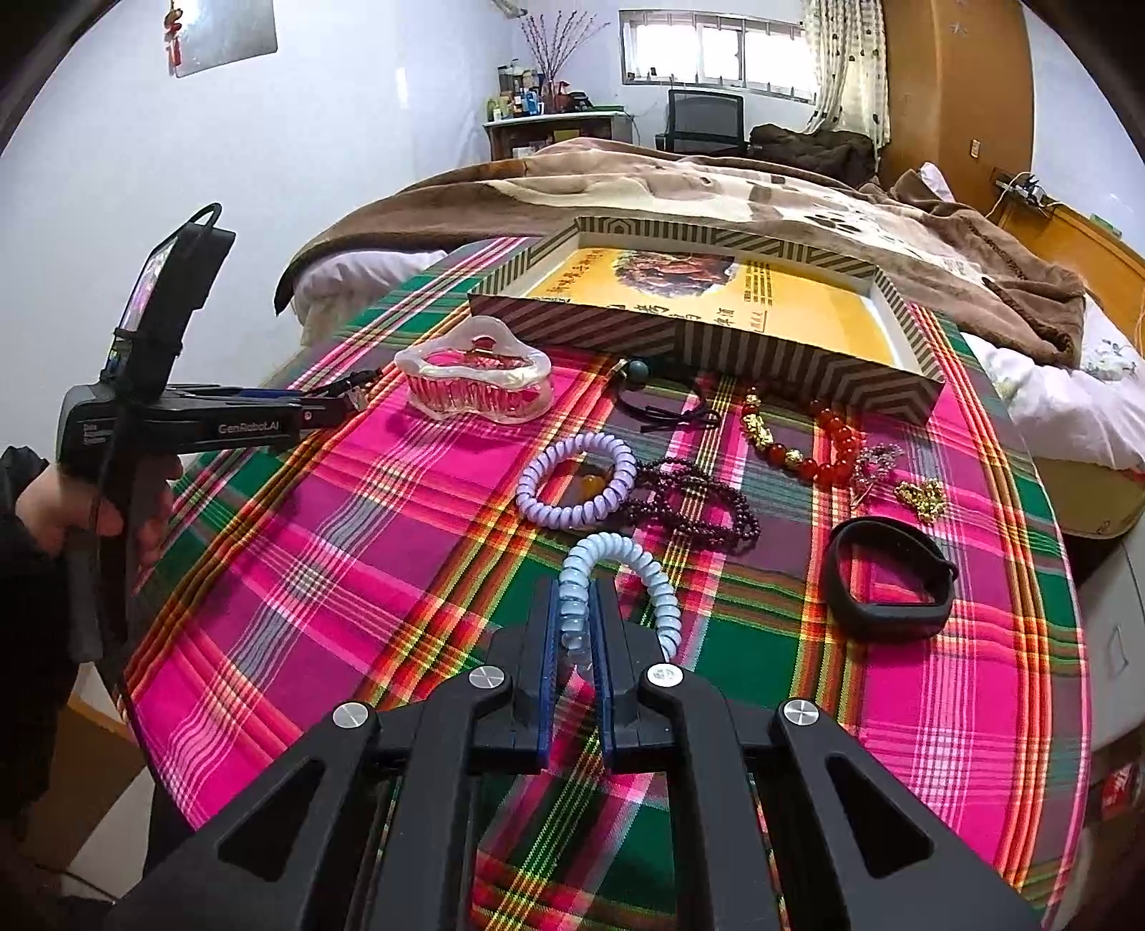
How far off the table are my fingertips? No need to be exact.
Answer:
About 31 mm.
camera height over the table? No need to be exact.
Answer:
About 151 mm.
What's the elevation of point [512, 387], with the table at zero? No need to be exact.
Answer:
About 26 mm.
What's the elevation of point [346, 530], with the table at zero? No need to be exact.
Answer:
About 0 mm.
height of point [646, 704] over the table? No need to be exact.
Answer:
About 71 mm.
